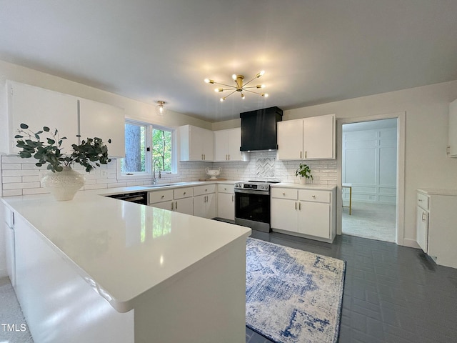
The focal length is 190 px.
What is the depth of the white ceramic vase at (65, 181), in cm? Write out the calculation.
Endpoints: (47, 172), (73, 197)
Real size ≈ 31.3 cm
Size in the image = √((73 − 47)² + (197 − 172)²) = 36 px
Depth = focal length × real size / size in the image = 190 × 31.3 / 36 = 165.2 cm
